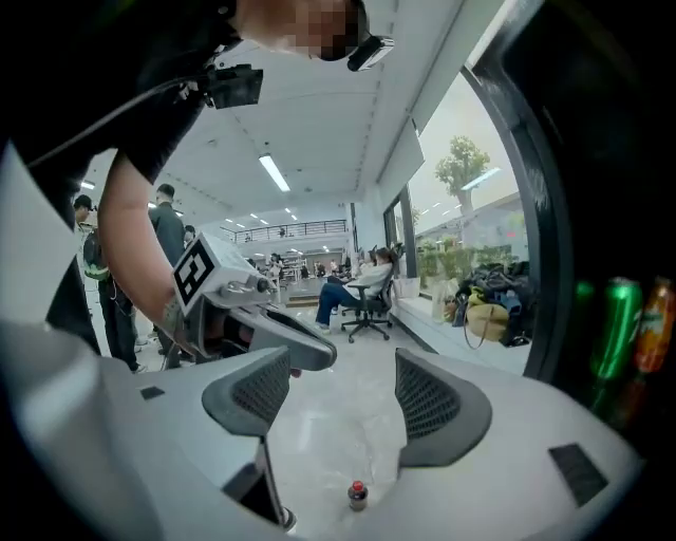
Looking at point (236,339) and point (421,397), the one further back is point (236,339).
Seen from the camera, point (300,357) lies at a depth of 4.8in.
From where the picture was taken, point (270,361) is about 3.1in away.
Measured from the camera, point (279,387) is 3.4in away.
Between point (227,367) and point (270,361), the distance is 1.0in.
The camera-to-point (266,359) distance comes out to 3.1in.
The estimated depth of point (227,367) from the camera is 2.4in.
